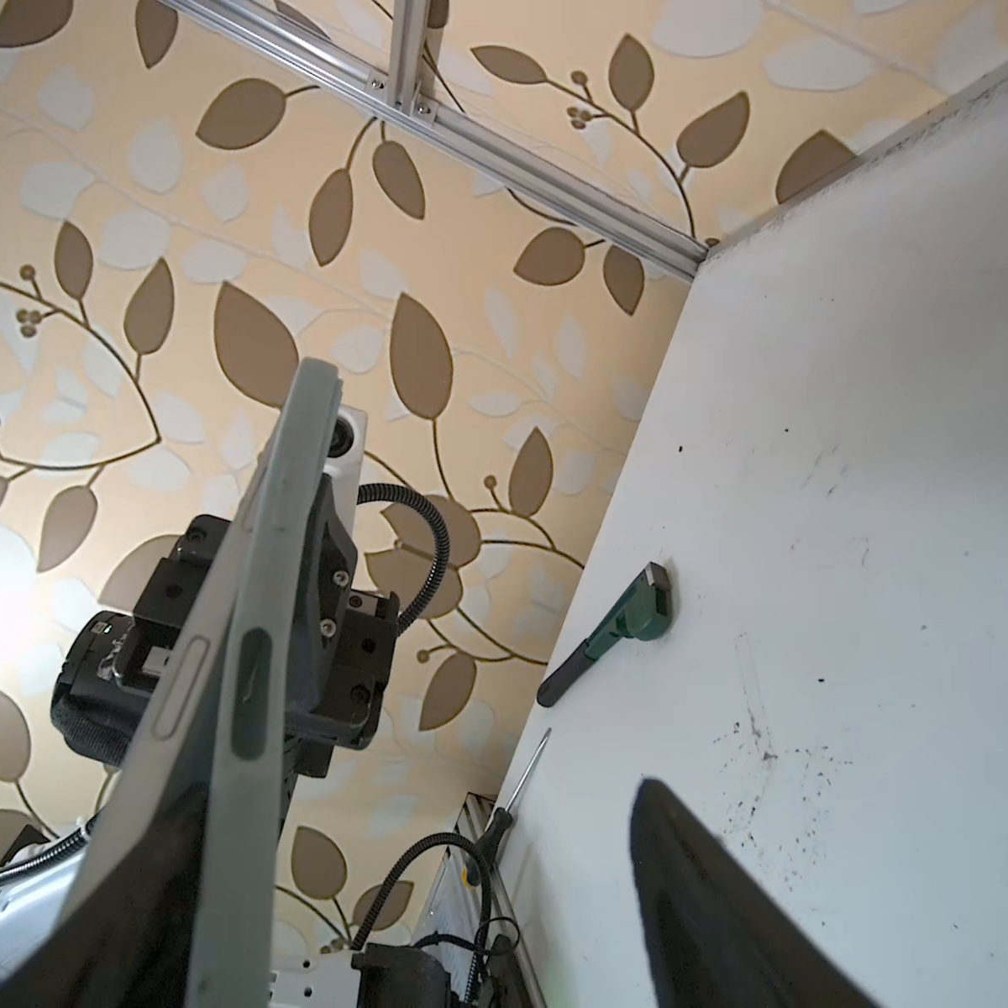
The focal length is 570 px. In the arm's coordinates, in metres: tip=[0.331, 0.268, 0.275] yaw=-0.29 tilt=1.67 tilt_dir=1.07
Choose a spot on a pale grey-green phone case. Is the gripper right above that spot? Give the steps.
Pale grey-green phone case: at (248, 664)
Spot straight below the gripper: right of the image
Error right in the image ≈ 0.008 m (measured in the arm's xy plane; from this camera angle, the point appears left of the landing spot)
Error up in the image ≈ 0.004 m
Image right, in the arm's axes = (cos(yaw), sin(yaw)) = (cos(-0.29), sin(-0.29)) = (0.958, -0.286)
Image up, in the arm's axes = (-sin(yaw), cos(yaw)) = (0.286, 0.958)
Move = error right · image right + error up · image up = 0.008 · (0.958, -0.286) + 0.004 · (0.286, 0.958) = (0.009, 0.002) m
New position = tip + move = (0.331, 0.268) + (0.009, 0.002) = (0.340, 0.270) m
Distance to move = √(0.009² + 0.002²) = 0.009 m
Lined up (within 0.02 m)? 0.009 < 0.02, so yes
